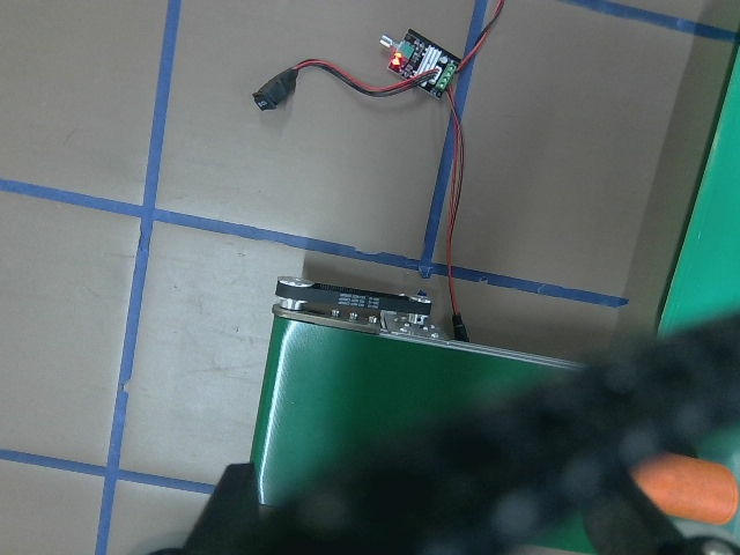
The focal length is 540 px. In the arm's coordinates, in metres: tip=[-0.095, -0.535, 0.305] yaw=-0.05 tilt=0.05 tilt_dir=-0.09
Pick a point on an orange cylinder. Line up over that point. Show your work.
Orange cylinder: at (689, 488)
Spot straight below the gripper: (414, 471)
Gap right in the image ≈ 0.226 m
Gap up in the image ≈ -0.125 m
Image right, in the arm's axes = (cos(yaw), sin(yaw)) = (cos(-0.05), sin(-0.05)) = (0.999, -0.050)
Image up, in the arm's axes = (-sin(yaw), cos(yaw)) = (0.050, 0.999)
Move = gap right · image right + gap up · image up = 0.226 · (0.999, -0.050) + (-0.125) · (0.050, 0.999) = (0.220, -0.136) m
Target = tip + move = (-0.095, -0.535) + (0.220, -0.136) = (0.125, -0.671) m
Length of the move = √(0.220² + (-0.136)²) = 0.259 m
Lined up before moving (within 0.02 m)? 0.259 ≥ 0.02, so no
